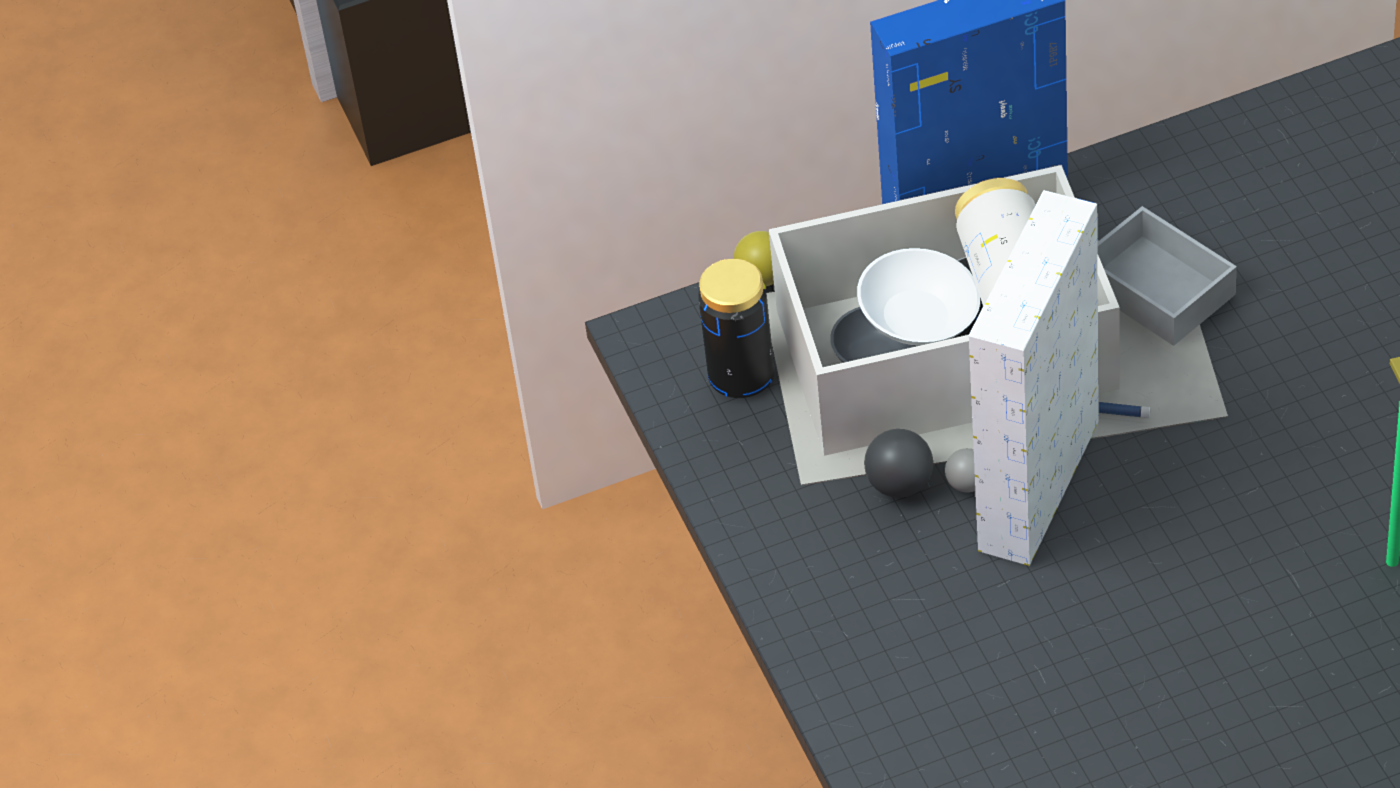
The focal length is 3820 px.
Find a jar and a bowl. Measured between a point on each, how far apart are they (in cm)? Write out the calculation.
Jar: at (736, 328), depth ~ 371.0 cm
Bowl: at (918, 296), depth ~ 377.1 cm
Offset in the image plane ~ 18.3 cm
Depth offset = 377.1 - 371.0 = 6.1 cm
Distance = sqrt(offset in the image plane**2 + depth offset**2) = sqrt(18.3**2 + 6.1**2) = 19.3 cm
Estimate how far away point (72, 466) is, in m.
4.656
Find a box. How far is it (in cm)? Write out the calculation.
Pixel: (969, 93)
Opposite edges: (876, 104), (1066, 91)
Size in pixels = sqrt((1066 - 876)**2 + (104 - 91)**2) = 190 px
Actual size ~ 19.5 cm
Depth = focal length * actual size / size in pixels = 3820 * 19.5 / 190 = 392.1 cm
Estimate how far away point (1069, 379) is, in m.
3.578
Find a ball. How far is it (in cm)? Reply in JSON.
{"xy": [961, 470], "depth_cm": 366.1}
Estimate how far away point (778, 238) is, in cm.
376.6
